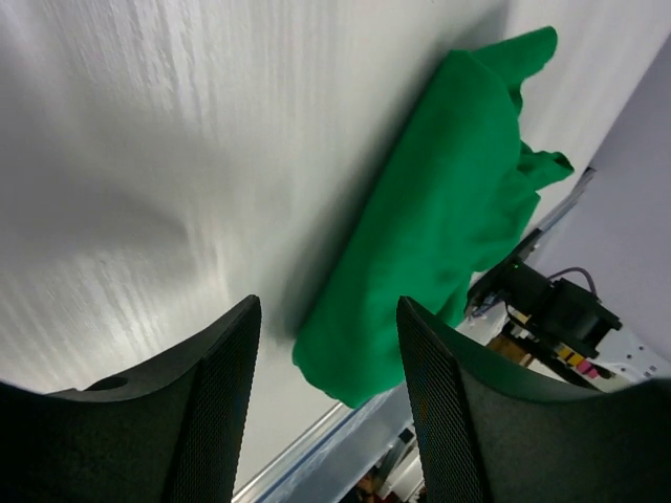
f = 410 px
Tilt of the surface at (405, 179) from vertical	9°
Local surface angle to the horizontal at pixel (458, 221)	8°
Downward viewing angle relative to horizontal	28°
